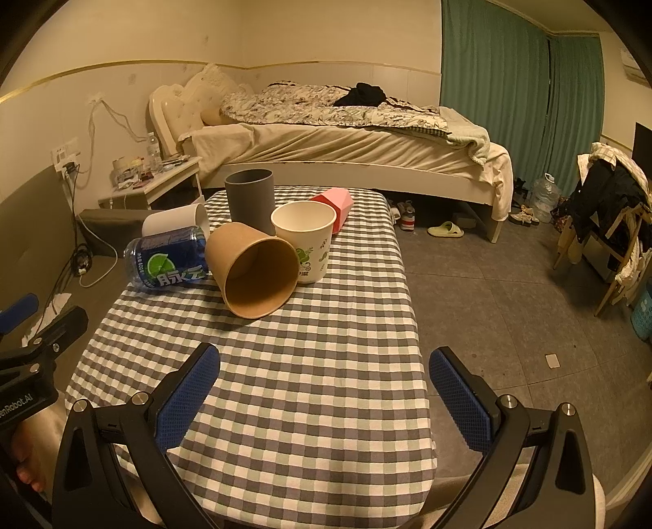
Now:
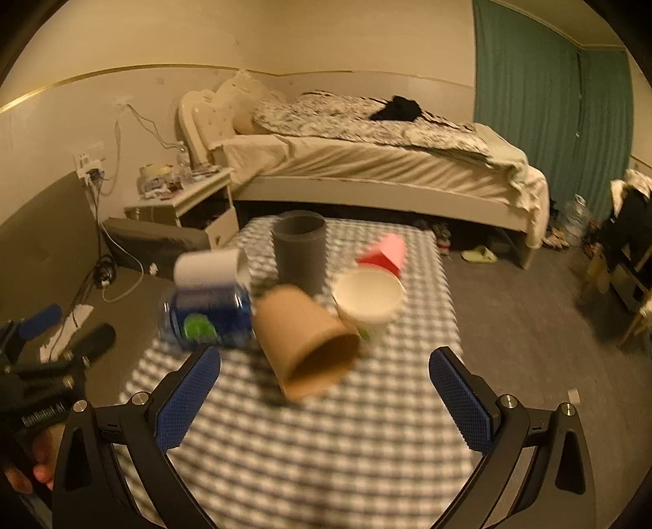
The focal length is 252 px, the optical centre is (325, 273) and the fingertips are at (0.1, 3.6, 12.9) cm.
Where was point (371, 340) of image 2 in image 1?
[312, 266]
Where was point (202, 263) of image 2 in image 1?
[165, 216]
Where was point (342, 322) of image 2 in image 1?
[277, 237]
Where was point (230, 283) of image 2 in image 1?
[188, 226]
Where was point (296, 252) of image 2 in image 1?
[245, 197]
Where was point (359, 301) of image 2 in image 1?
[294, 222]
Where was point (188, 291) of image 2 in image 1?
[151, 236]
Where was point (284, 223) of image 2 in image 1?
[236, 177]
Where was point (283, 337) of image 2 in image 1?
[226, 252]
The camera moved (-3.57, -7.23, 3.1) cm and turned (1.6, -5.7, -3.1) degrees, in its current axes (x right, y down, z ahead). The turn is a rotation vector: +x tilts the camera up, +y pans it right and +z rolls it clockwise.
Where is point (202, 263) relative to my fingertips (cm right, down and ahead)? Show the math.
In image 1: (165, 216)
Lens distortion: too large to triangulate
Estimated depth ≈ 30.5 cm
Right of the camera ≈ -16.4 cm
Down from the camera ≈ -1.3 cm
From the fingertips = (right, down, depth) - fingertips = (-16.4, -1.3, 30.5) - (0.1, 3.6, 12.9) = (-16.5, -4.9, 17.6) cm
Would the fingertips close on that exact spot? no
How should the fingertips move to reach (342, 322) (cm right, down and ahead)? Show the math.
In image 1: (277, 237)
Lens distortion: small
Without the rotation = (277, 237) rotated by (-1.6, 5.7, 3.1) degrees = (304, 243)
Shift in y = 243 - 322 = -79 px
Pixels from centre = 243 - 273 = -30 px
Depth = (focal length × move down - pixels from centre × move ahead) / shift = (252 × (-7.23) - (-30) × 3.1) / (-79) = (-1821.96 - (-93)) / (-79) = -1728.96 / (-79) = 21.9 cm
Right of the camera = (x - centre x) × depth / focal length = (342 - 325) × 21.9 / 252 = 1.5 cm
Down from the camera = (y - centre y) × depth / focal length = (322 - 273) × 21.9 / 252 = 4.3 cm
From the fingertips = (right, down, depth) - fingertips = (1.5, 4.3, 21.9) - (0.1, 3.6, 12.9) = (1.4, 0.7, 9.0) cm
Would the fingertips close on that exact spot? no
